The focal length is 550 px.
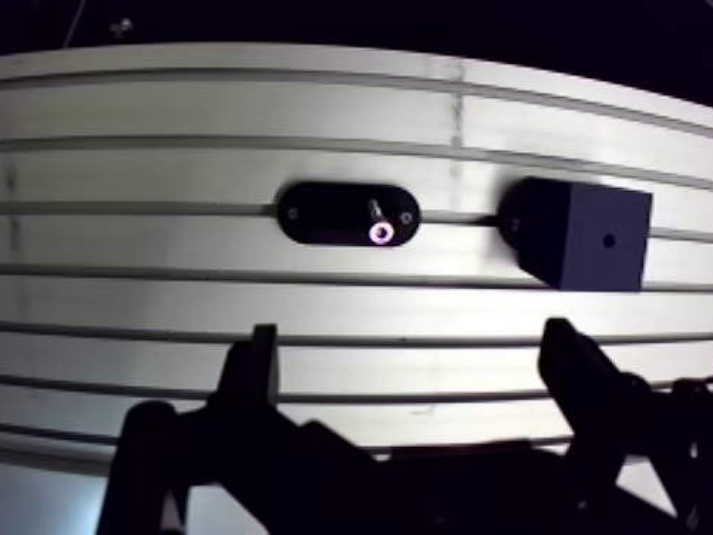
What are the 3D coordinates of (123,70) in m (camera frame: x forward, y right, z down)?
(0.358, -0.170, -0.147)

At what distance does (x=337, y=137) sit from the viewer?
38.9 cm

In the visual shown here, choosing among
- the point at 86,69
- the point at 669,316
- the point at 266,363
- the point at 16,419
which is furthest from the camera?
the point at 669,316

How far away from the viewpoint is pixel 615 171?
1.409 feet

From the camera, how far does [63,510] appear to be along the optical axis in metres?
0.412

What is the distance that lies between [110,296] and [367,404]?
224 millimetres

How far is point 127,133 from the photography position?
36.8 centimetres

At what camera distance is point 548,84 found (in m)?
0.400

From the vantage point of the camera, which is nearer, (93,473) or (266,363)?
(266,363)

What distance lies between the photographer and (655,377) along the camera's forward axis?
47.5 centimetres

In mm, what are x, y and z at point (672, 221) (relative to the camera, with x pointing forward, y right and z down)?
(440, 291, -43)

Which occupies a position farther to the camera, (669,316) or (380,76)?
(669,316)

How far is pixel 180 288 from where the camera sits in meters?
0.398

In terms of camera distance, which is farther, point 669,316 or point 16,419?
point 669,316

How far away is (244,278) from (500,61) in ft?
0.859

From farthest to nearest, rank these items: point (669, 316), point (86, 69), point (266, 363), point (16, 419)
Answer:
point (669, 316) → point (16, 419) → point (86, 69) → point (266, 363)

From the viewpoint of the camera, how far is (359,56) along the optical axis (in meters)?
0.378

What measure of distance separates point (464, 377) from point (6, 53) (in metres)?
0.461

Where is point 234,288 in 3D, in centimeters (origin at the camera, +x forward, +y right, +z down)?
(40.4, -9.2, 1.5)

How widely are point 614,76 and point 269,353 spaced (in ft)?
1.335

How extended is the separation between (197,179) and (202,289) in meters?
0.083

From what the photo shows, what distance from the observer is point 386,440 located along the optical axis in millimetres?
447

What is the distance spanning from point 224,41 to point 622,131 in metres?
0.331
